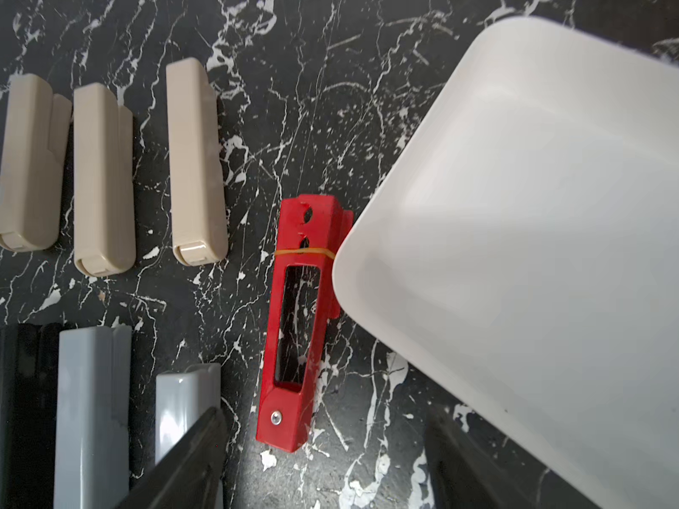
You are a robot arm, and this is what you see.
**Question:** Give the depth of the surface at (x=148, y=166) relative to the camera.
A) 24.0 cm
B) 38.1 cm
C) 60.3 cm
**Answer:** A) 24.0 cm

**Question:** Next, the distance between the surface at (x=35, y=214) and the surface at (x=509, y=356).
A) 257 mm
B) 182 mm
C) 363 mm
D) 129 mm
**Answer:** C) 363 mm

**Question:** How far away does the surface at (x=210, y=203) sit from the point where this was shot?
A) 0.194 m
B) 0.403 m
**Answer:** A) 0.194 m

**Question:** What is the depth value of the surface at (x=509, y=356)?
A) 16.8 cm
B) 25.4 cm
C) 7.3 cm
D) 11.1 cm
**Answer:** A) 16.8 cm

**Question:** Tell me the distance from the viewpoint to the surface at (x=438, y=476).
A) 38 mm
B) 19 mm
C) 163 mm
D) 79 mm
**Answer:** D) 79 mm

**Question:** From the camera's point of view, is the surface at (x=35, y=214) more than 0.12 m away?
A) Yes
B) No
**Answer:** A) Yes

